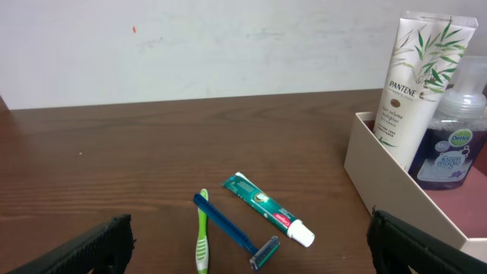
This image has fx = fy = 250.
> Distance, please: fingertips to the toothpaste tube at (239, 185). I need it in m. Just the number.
0.236
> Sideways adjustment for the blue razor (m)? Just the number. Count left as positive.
-0.017
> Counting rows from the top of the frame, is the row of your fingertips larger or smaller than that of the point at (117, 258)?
smaller
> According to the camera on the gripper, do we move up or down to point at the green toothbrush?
down
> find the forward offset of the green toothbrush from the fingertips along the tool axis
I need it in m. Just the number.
0.109
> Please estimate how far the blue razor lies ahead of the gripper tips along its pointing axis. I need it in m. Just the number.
0.099
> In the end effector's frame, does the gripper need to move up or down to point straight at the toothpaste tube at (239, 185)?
down
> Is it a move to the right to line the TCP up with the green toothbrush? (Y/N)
N
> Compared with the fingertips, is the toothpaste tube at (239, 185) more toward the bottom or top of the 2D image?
top
